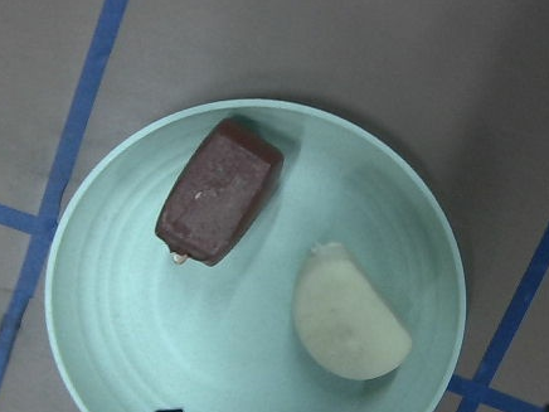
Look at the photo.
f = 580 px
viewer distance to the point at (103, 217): 28.6 centimeters
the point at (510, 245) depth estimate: 28.8 centimeters
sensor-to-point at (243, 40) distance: 28.0 centimeters
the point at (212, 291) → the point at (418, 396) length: 11.6 centimeters
